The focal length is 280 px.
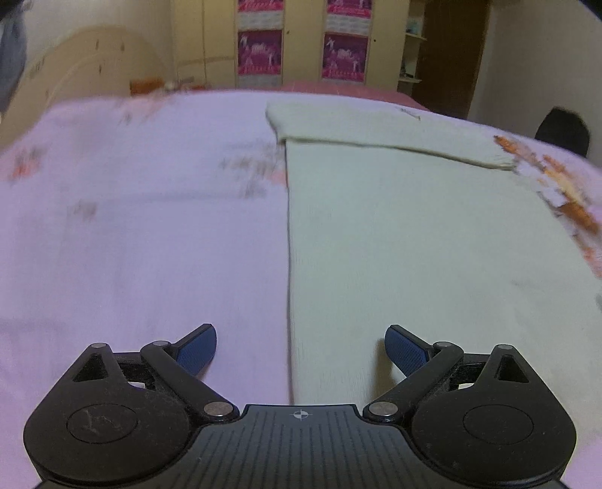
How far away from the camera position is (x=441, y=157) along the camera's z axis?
0.296 metres

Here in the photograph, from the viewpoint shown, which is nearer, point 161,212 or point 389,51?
point 161,212

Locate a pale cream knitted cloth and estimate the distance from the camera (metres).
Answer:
[413, 233], 0.188 metres

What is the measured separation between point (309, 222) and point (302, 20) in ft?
8.614

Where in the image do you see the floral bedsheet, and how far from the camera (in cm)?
[131, 225], 18.2 cm

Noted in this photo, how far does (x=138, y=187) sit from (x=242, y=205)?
4.21 inches

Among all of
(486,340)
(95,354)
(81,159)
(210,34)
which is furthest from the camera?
(210,34)

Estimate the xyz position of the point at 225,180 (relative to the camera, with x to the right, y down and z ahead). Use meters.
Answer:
(-0.066, -0.070, 0.228)

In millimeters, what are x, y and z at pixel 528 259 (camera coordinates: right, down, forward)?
(185, -3, 177)

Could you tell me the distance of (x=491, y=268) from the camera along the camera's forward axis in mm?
168

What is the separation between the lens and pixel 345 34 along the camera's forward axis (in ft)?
6.172

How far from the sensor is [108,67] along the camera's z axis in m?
1.028

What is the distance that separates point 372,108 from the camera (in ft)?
1.302

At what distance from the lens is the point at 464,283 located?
0.157 meters

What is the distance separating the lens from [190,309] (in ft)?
0.458

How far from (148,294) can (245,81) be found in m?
2.681

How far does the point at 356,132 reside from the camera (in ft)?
1.020

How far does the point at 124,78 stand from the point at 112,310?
1.896 m
